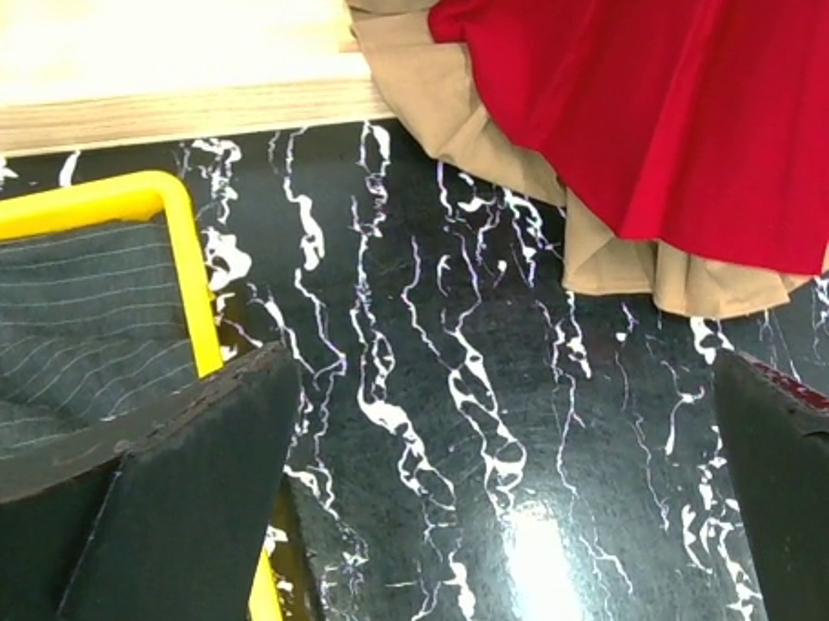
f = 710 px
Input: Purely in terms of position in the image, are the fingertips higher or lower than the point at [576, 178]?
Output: In the image, the fingertips appear lower than the point at [576, 178].
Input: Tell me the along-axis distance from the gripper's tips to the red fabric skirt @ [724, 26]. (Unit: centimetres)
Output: About 19.5 cm, forward only.
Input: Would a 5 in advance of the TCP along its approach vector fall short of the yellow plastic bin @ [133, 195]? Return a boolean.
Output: True
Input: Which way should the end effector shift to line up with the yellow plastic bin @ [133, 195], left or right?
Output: Left, no doubt.
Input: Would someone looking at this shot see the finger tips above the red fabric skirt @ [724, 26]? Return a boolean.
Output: False.
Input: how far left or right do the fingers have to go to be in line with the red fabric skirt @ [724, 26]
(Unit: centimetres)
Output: Estimate: 8.9 cm right.
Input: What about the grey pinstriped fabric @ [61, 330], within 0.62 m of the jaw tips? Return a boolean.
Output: True
